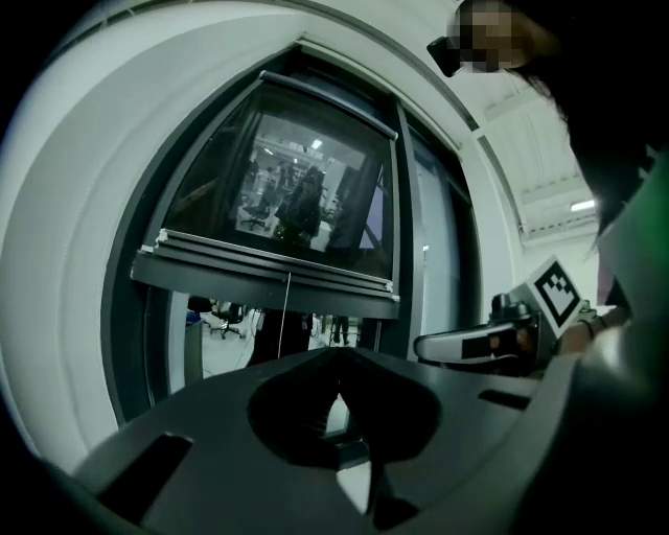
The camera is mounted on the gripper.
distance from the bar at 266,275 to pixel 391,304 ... 38.3cm.
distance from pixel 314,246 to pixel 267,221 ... 13.6cm.
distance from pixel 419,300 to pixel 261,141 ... 71.3cm.
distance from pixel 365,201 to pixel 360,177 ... 10.1cm.
